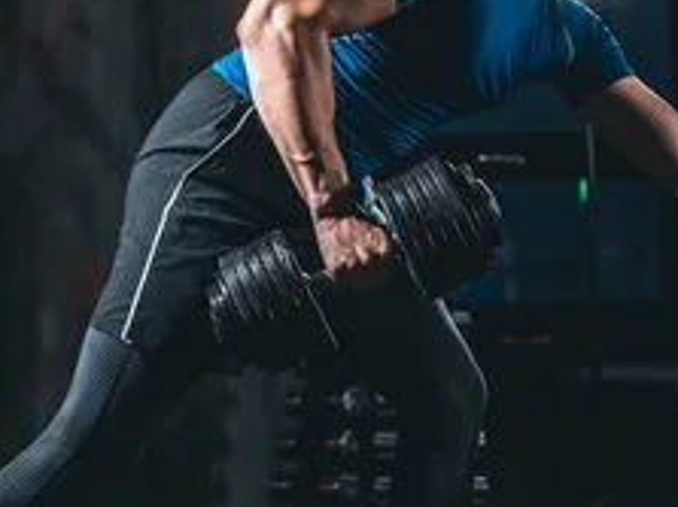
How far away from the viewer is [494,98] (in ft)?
7.12

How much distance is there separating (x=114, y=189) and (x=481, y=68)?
2595mm

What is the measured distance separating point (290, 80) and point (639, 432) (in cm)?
253

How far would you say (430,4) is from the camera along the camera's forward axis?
2.07m

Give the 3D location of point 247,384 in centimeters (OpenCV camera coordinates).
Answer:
(-25, 36, 452)

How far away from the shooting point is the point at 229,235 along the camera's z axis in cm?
204

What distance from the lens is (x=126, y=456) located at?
6.64 feet

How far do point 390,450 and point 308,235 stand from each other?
1.88 m

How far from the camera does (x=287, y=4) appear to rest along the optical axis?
1.89 metres

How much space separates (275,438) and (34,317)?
2.48 feet

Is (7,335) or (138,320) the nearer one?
(138,320)

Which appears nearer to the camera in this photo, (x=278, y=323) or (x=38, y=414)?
(x=278, y=323)

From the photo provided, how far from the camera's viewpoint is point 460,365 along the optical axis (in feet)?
7.37

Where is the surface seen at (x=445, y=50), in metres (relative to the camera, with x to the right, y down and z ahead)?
(0.13, -0.26, 2.09)

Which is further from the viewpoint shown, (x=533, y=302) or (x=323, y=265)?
(x=533, y=302)

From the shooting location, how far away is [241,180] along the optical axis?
2.06m

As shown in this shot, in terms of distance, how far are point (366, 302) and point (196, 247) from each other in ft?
0.72

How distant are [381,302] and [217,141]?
11.4 inches

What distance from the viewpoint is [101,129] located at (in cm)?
460

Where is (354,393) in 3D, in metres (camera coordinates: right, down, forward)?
(0.04, 0.33, 3.88)

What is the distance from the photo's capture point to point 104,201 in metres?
4.58
